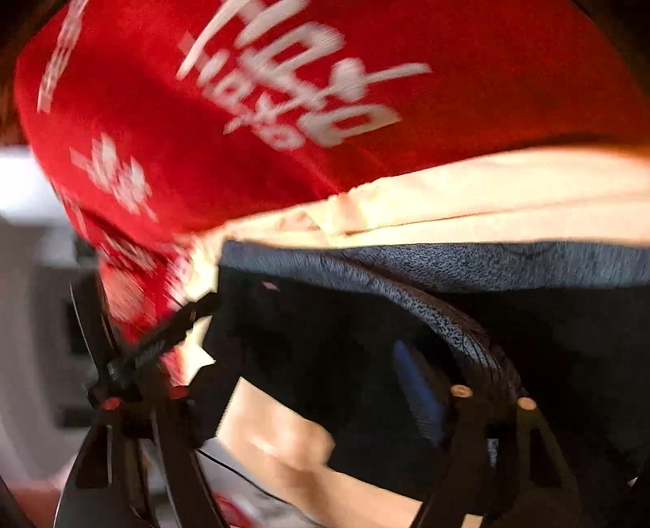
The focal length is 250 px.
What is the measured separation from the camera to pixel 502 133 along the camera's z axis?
11.0 cm

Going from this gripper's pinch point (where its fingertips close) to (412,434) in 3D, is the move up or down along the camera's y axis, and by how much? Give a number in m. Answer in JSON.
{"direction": "down", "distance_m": 0.083}

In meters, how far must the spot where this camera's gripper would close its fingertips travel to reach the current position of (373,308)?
0.081

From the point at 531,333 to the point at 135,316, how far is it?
173.5 cm

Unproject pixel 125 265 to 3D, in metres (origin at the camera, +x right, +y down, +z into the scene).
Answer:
(-1.207, -0.072, 1.218)

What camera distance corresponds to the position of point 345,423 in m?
0.200

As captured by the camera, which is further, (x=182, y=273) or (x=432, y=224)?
(x=182, y=273)

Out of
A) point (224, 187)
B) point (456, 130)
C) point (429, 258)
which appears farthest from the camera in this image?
point (224, 187)

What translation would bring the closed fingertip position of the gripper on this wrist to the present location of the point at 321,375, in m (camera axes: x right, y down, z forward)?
(0.001, 0.059, 0.099)

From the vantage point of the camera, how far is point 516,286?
125 mm

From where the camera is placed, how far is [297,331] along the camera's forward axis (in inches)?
10.16

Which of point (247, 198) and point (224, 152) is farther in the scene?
point (247, 198)

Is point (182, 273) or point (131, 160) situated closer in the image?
point (131, 160)

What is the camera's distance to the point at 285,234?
1.017ft

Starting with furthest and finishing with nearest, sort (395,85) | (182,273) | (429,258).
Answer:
(182,273)
(429,258)
(395,85)

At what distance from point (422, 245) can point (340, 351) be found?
11.5 cm

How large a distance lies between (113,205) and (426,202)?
1.870 feet

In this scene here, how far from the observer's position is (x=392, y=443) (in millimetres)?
163

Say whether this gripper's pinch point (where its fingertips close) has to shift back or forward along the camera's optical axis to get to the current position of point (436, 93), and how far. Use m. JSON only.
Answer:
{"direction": "back", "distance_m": 0.032}

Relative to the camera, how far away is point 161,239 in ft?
1.815

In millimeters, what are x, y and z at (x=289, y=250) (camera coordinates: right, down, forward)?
(-32, -28, 266)

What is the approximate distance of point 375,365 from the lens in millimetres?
189

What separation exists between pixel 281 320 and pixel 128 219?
45.4 cm

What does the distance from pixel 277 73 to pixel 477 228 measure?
0.173 m

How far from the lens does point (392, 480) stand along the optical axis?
15.3 cm

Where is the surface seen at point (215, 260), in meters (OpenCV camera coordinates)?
(-0.194, -0.029, 0.440)

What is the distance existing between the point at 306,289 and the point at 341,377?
9.4cm
